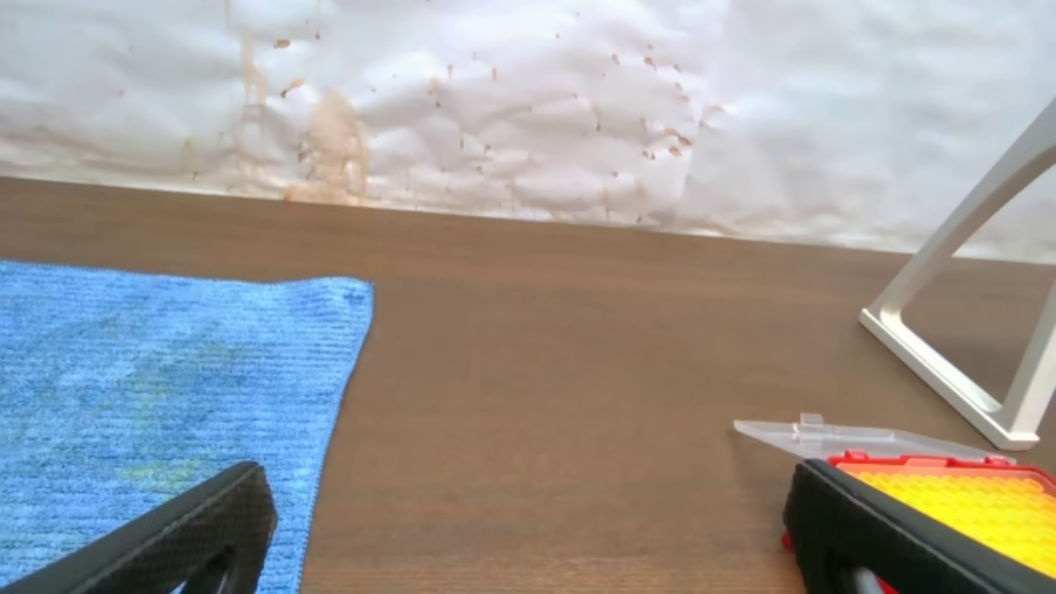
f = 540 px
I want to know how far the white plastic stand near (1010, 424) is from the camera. 373 mm
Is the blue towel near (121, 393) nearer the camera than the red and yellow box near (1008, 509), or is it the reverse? the red and yellow box
